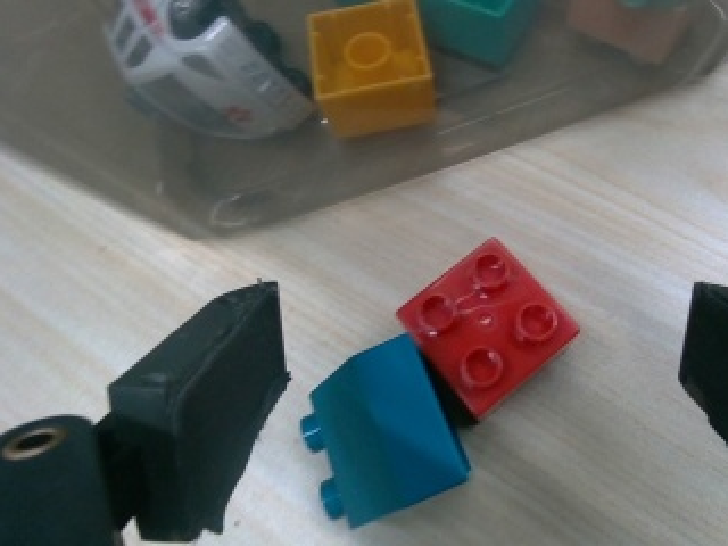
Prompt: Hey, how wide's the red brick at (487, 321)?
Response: 3.2 cm

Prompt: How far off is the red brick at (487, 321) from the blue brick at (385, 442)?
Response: 3.6 cm

